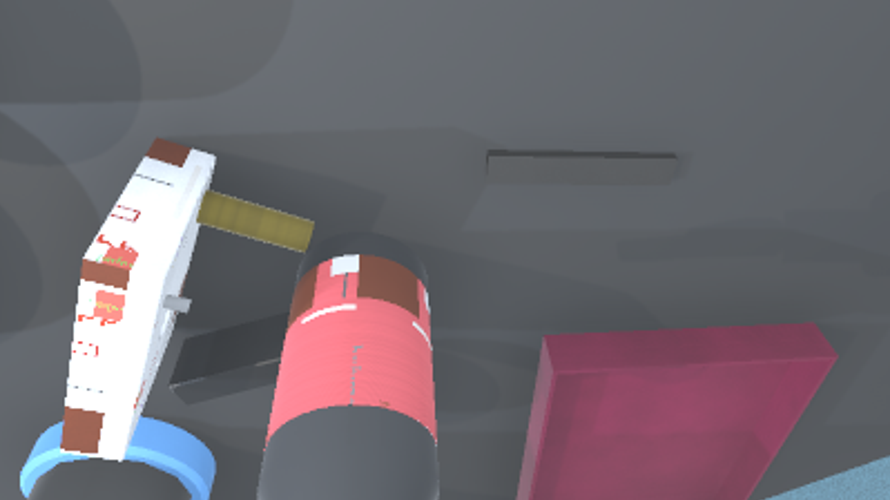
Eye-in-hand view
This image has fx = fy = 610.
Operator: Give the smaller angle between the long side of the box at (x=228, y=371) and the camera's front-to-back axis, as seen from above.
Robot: Roughly 78 degrees
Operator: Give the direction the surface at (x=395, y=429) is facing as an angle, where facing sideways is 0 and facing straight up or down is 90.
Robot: Roughly 0 degrees
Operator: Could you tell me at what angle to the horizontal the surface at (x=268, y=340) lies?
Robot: Roughly 90 degrees
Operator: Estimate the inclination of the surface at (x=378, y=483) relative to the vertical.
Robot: Roughly 28 degrees
